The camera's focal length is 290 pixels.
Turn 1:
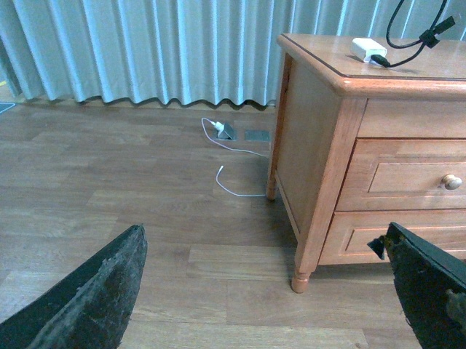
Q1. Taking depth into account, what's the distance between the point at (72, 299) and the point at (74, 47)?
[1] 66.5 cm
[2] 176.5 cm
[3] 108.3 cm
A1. 2

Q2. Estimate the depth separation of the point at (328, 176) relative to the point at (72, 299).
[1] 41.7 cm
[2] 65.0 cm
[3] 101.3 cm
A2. 1

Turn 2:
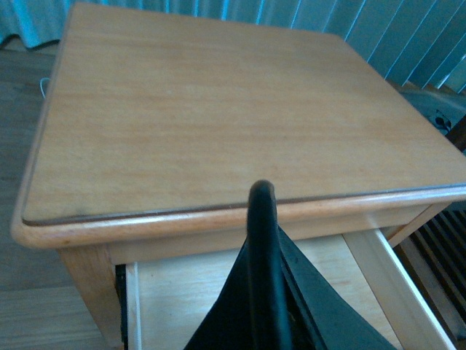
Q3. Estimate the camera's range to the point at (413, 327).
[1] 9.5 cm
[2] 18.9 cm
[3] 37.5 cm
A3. 3

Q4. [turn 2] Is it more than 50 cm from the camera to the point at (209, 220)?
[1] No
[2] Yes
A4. 1

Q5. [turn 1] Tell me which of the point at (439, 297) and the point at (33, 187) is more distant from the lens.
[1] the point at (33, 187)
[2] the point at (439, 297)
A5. 1

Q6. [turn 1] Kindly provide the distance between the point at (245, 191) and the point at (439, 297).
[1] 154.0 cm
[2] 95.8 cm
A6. 2

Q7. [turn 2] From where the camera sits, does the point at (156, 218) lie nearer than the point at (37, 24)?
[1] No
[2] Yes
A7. 2

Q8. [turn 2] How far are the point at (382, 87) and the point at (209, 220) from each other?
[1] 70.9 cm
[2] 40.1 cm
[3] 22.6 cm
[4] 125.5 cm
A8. 2

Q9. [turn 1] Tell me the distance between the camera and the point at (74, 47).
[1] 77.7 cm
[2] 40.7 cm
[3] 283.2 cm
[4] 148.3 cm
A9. 4

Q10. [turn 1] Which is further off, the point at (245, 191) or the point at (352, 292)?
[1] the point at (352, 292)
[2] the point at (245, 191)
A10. 2

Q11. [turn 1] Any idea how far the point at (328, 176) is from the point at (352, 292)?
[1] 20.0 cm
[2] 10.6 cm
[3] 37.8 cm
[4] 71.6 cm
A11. 3

